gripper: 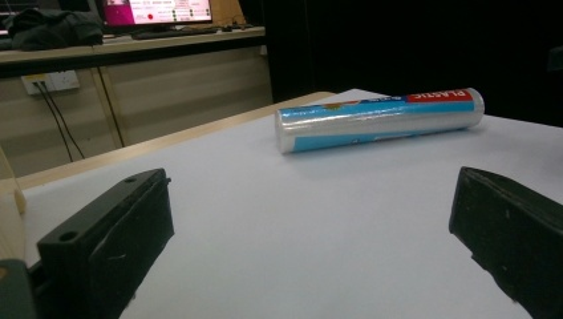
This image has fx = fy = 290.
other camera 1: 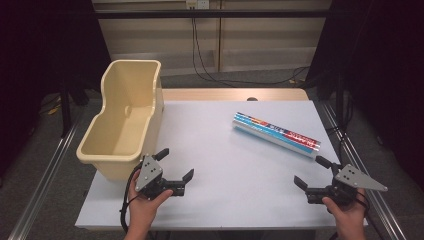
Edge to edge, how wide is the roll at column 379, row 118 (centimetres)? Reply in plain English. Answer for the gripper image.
5.5 centimeters or so.
